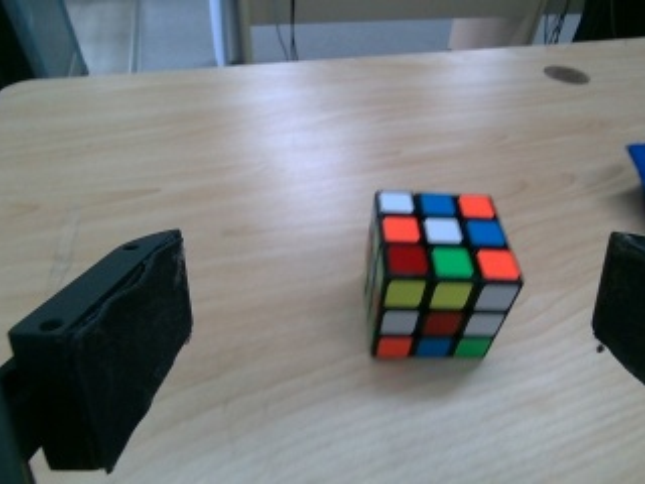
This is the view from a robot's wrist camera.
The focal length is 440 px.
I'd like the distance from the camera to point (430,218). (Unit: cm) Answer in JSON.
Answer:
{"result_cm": 19.0}
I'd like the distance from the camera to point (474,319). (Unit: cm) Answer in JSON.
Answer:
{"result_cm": 18.4}
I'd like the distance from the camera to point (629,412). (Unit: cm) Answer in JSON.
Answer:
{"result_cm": 18.6}
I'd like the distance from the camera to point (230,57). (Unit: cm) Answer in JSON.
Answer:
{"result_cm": 167.8}
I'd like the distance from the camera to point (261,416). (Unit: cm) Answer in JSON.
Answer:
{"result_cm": 18.4}
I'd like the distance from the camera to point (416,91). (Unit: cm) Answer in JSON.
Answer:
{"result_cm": 41.4}
